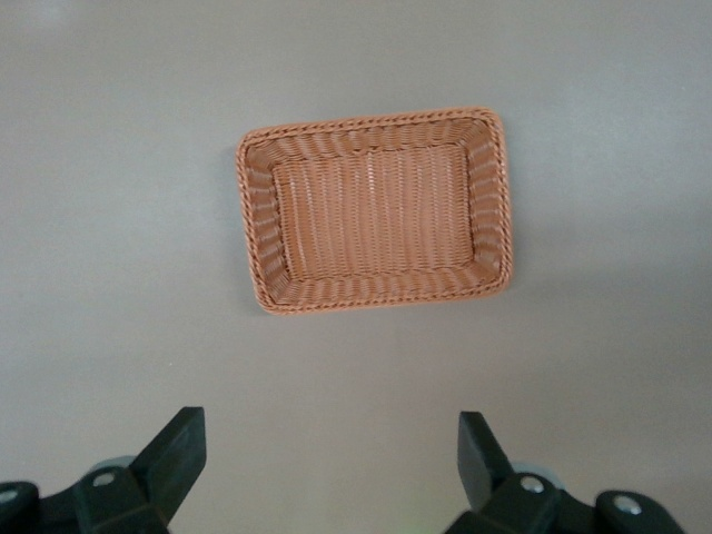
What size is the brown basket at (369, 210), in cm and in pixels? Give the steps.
True span ≈ 34.2 cm
Opposite edges: (245, 223), (507, 199)
Span in the image = √((507 - 245)² + (223 - 199)²) = 263 px
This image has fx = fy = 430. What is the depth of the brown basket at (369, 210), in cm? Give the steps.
Distance from the camera = focal length · true span / span in the image = 430 · 34.2 / 263 = 55.9 cm
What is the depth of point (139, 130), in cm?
61.2
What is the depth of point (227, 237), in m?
0.631
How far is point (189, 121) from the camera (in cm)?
60.9
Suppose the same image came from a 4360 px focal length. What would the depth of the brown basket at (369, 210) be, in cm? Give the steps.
Distance from the camera = focal length · true span / span in the image = 4360 · 34.2 / 263 = 567.0 cm
